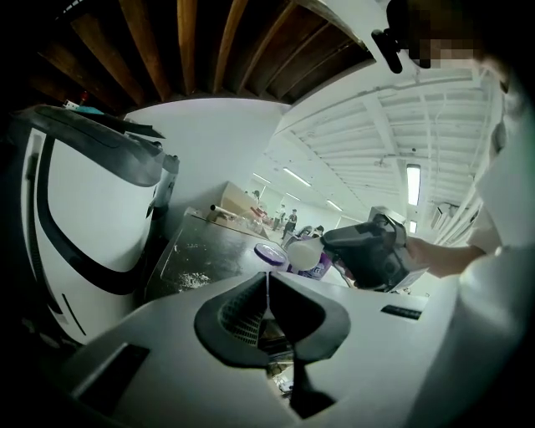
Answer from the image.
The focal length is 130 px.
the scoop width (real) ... 49 millimetres
